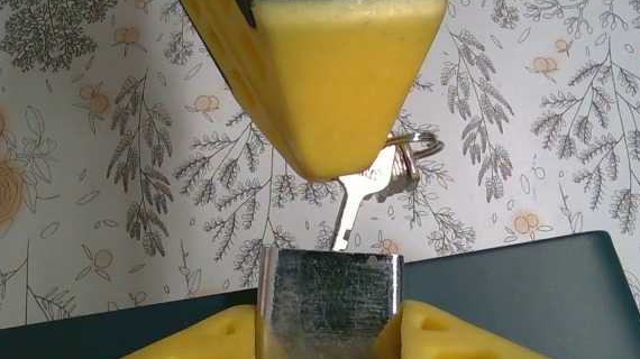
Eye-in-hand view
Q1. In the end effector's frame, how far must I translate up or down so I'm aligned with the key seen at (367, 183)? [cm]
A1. up 2.6 cm

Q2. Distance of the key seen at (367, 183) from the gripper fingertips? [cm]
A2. 3.2 cm

